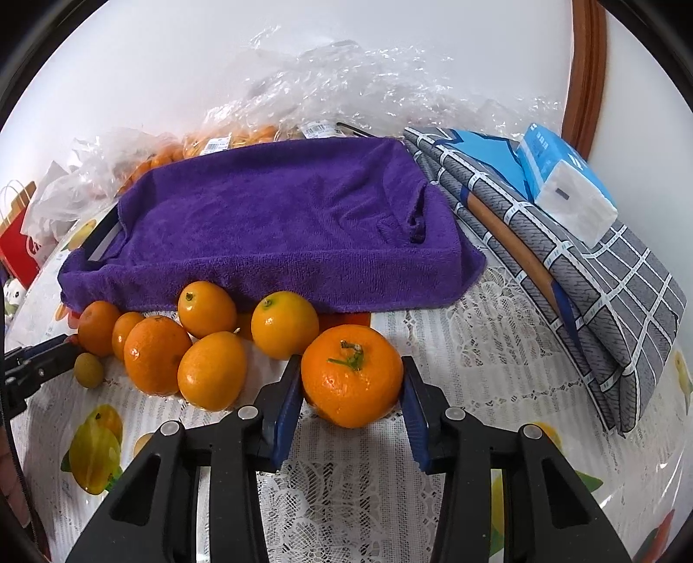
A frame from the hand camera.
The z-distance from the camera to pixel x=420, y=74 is 30.0 centimeters.
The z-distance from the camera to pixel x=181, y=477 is 4.8 centimeters.
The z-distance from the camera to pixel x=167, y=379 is 10.2 centimeters.
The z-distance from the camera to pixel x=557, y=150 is 16.2 centimeters.
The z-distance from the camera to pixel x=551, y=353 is 12.9 centimeters.
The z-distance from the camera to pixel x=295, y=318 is 11.7 centimeters.
